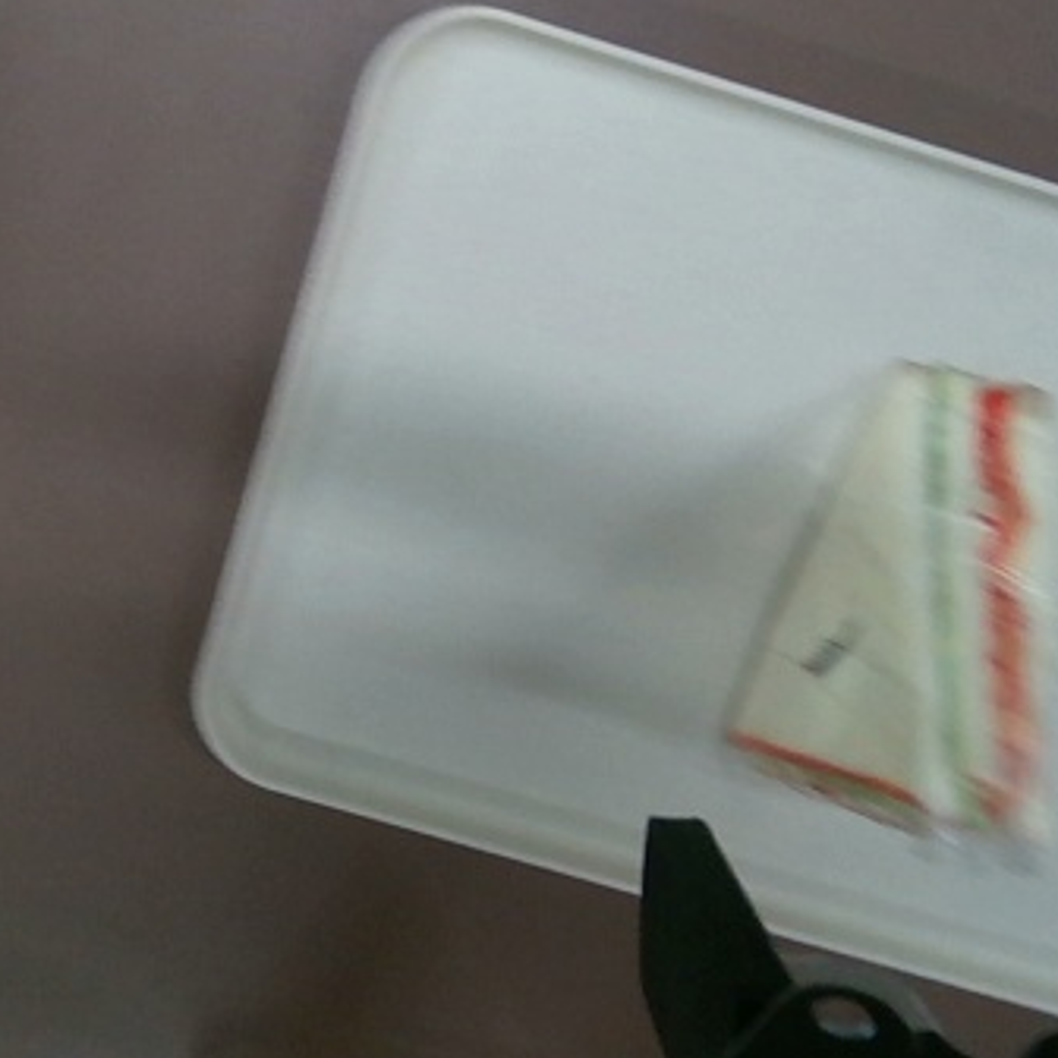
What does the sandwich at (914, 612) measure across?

That'd be about 9 centimetres.

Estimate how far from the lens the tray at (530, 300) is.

Depth: 39 centimetres.

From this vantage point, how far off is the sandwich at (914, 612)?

It's 40 centimetres away.

